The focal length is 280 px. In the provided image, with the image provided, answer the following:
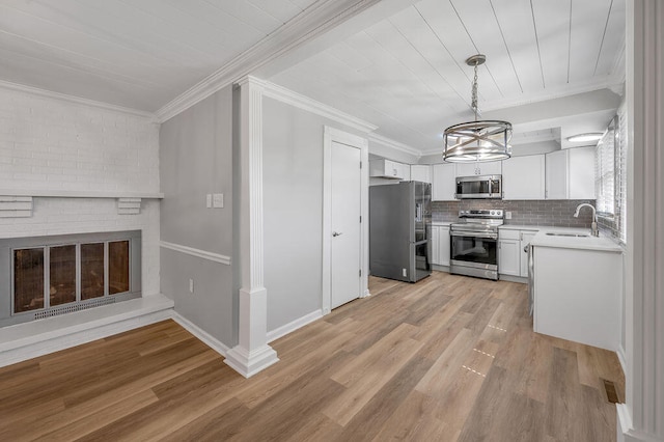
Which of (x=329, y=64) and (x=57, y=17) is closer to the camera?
(x=57, y=17)

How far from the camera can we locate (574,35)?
1.85m

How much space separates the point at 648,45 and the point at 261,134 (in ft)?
7.33

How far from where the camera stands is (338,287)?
3.51 m

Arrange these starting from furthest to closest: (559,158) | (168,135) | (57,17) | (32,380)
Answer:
(559,158) → (168,135) → (32,380) → (57,17)

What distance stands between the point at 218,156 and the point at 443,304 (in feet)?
10.3

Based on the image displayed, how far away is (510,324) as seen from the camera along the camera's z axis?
119 inches

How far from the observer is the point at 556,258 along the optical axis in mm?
2744

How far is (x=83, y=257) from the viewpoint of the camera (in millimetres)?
3035

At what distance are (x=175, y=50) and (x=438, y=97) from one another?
2.35 meters

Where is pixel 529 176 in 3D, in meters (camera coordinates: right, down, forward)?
(3.32, -0.74, 4.74)

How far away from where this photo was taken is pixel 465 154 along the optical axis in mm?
2424

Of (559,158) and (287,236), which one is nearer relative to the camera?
(287,236)

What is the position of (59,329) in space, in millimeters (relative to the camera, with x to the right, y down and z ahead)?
(-2447, 974, 2533)

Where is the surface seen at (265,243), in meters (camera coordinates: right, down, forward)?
(-0.61, 0.20, 2.57)

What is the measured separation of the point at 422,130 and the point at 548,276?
2427mm

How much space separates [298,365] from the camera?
7.45 ft

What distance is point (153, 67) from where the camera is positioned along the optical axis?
222cm

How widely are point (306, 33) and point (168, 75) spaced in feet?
4.59

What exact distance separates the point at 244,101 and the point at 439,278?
4.15 metres

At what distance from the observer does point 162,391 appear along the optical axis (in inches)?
77.9

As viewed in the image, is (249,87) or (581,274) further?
(581,274)

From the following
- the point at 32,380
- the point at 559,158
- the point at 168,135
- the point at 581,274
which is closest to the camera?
the point at 32,380
